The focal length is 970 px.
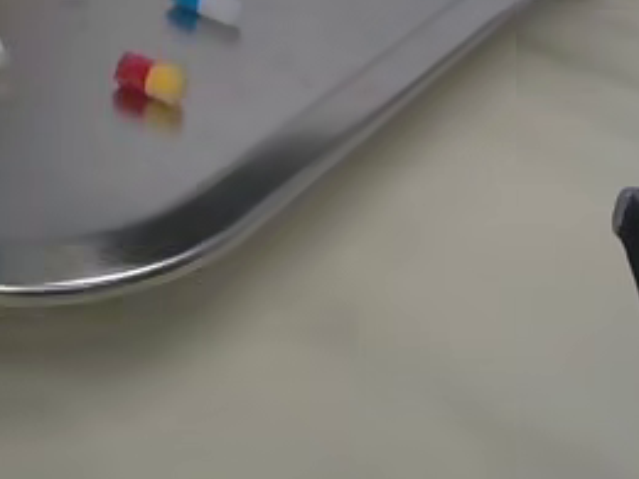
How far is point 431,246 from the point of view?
192mm

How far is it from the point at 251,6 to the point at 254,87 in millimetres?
44

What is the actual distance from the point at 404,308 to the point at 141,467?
0.058 meters

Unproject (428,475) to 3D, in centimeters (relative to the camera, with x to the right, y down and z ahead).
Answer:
(1.6, 3.5, 15.2)

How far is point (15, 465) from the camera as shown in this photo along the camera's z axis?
0.138 metres

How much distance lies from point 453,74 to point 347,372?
4.17 inches

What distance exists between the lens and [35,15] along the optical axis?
9.43 inches

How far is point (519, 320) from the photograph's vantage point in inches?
7.13

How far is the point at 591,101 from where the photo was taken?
0.246m

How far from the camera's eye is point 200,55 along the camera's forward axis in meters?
0.237

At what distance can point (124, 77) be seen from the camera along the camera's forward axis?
215 mm

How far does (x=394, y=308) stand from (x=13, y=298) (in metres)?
0.071

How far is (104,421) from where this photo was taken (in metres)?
0.147

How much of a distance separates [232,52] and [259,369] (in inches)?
4.15

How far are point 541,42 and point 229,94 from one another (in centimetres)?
9.3

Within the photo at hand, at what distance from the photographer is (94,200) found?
18.7cm

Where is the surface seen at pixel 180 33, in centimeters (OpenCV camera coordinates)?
(-3.6, -5.3, 24.4)

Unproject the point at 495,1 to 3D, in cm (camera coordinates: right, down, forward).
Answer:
(4.2, -5.7, 23.4)
